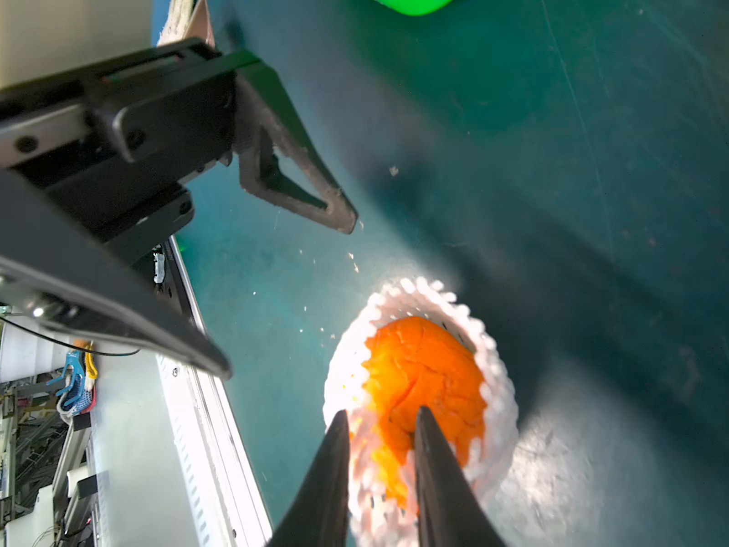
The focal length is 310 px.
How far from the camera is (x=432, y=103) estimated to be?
17.1 cm

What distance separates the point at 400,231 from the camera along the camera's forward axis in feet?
0.603

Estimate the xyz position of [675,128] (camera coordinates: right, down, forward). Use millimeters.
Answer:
(115, -50, 106)

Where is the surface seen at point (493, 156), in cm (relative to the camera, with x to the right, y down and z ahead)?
(6.5, -5.5, 14.9)

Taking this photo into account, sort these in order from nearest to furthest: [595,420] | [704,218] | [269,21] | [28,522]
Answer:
1. [704,218]
2. [595,420]
3. [269,21]
4. [28,522]

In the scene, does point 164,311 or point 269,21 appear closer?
point 164,311

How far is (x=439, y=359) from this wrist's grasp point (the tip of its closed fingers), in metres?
0.037

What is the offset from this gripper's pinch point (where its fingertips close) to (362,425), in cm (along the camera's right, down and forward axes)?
(-0.5, 0.5, 1.6)

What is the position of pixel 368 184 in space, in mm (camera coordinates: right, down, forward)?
(3, -55, 201)

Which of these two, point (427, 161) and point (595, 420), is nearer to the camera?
point (595, 420)

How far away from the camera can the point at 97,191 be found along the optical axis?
0.381 feet

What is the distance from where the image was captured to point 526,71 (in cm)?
13.9

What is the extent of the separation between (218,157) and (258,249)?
13.7 cm

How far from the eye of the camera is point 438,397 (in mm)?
114

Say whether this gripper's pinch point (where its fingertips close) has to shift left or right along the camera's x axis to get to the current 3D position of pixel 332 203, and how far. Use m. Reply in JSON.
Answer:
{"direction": "left", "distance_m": 0.020}

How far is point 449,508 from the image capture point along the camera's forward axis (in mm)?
63

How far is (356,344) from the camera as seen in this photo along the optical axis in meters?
0.133

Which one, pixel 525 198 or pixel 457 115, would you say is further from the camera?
pixel 457 115

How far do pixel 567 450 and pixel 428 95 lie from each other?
0.177 m

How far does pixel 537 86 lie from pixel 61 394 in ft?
3.239

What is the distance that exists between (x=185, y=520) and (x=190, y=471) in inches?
2.07

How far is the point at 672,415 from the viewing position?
10.7cm

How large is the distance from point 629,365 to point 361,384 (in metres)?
0.103

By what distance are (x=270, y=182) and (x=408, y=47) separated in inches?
4.54

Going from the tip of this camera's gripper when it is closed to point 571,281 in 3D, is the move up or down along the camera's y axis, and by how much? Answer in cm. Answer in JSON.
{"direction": "up", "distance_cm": 4.3}

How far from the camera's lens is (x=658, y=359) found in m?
0.110

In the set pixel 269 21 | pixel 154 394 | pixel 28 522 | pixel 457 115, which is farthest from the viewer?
pixel 28 522
